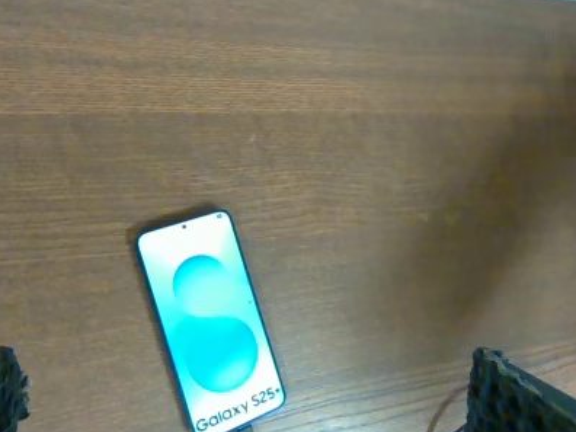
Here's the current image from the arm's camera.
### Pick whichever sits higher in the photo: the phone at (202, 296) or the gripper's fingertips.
the phone at (202, 296)

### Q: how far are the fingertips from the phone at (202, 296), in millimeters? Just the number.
259

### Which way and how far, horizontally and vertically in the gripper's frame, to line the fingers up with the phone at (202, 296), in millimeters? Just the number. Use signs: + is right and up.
(-38, -138)

